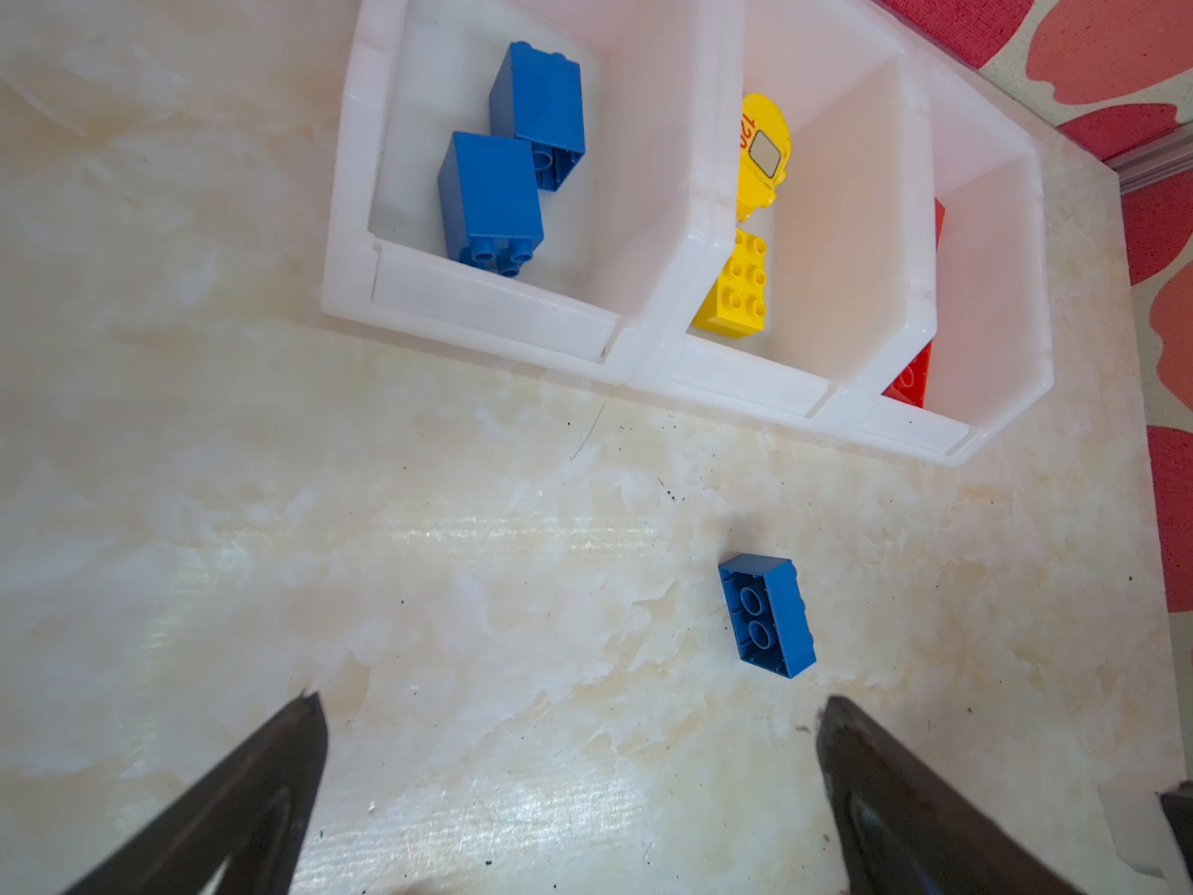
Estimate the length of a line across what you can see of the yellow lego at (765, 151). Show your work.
Actual size ≈ 5.8 cm
Opposite edges: (762, 207), (768, 98)
Size in the image = sqrt((768 - 762)^2 + (207 - 98)^2) = 109 px
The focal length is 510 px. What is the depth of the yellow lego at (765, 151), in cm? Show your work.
Depth = focal length * actual size / size in the image = 510 * 5.8 / 109 = 27.1 cm
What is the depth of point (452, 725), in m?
0.202
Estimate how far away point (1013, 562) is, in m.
0.386
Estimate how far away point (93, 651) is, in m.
0.159
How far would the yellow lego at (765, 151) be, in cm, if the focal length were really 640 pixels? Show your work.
Depth = focal length * actual size / size in the image = 640 * 5.8 / 109 = 34.1 cm
